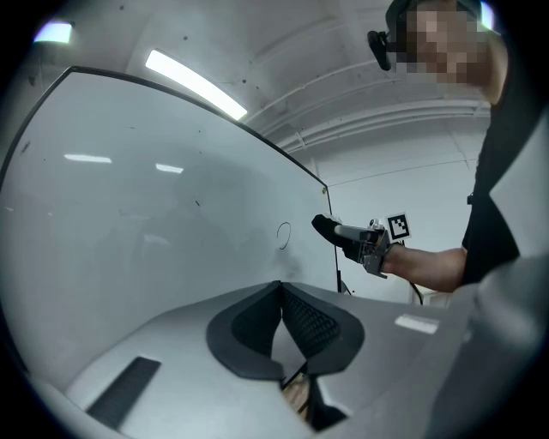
Of the surface at (310, 204) and the surface at (343, 107), the more remote from the camera is the surface at (343, 107).
The distance from the camera to the surface at (377, 189) is 1.52 metres.
The z-distance from the camera to the surface at (350, 123) is 1.39 metres.
